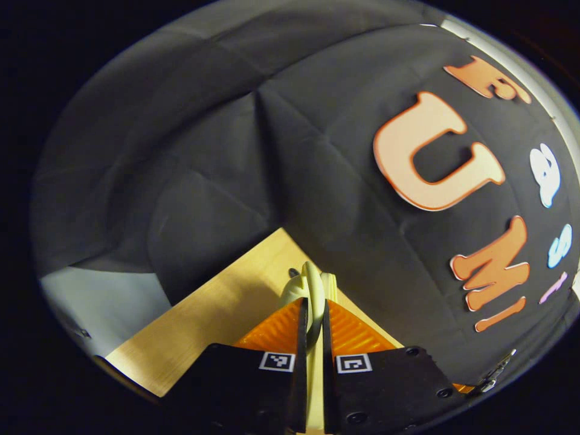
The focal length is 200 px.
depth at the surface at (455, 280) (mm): 435
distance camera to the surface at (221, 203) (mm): 596
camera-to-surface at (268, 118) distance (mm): 479
